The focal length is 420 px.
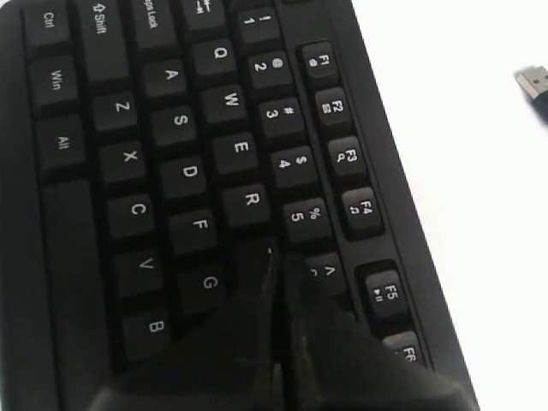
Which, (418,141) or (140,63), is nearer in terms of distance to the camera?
(140,63)

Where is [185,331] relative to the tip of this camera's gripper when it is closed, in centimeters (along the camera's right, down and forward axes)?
(-2.9, 1.1, 1.1)

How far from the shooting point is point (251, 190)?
14.3 centimetres

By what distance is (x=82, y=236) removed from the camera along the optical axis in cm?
13.7

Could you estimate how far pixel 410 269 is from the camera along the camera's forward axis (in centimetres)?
14.1

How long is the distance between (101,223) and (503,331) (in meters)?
0.150

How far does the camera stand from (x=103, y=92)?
5.91 inches

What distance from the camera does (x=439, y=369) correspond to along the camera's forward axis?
133mm

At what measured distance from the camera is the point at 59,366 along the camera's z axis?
12.9 cm

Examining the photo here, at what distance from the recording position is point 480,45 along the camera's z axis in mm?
189

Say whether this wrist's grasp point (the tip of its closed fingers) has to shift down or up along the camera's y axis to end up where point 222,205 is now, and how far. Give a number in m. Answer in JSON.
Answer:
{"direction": "up", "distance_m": 0.028}

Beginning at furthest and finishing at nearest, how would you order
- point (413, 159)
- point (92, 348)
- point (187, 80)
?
point (413, 159) > point (187, 80) > point (92, 348)

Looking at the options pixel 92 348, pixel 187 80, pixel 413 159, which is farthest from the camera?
pixel 413 159

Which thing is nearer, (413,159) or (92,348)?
(92,348)

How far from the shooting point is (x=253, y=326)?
0.076 metres

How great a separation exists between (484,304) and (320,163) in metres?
0.083

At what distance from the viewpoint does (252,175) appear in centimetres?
14.5

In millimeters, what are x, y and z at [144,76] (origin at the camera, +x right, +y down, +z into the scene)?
(-46, -40, 151)

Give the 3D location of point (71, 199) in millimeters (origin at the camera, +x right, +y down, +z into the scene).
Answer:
(-67, 4, 140)

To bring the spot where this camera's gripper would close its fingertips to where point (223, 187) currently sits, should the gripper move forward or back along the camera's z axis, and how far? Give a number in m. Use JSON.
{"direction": "forward", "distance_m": 0.024}

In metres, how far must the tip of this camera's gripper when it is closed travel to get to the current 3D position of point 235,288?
0.020

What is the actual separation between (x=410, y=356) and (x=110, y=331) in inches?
3.64

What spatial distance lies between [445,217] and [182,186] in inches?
4.06

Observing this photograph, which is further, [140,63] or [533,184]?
[533,184]

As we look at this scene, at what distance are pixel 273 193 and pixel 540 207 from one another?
4.39 inches

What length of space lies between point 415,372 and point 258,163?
0.313 feet

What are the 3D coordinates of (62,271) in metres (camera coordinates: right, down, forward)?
(-0.067, 0.026, 0.135)
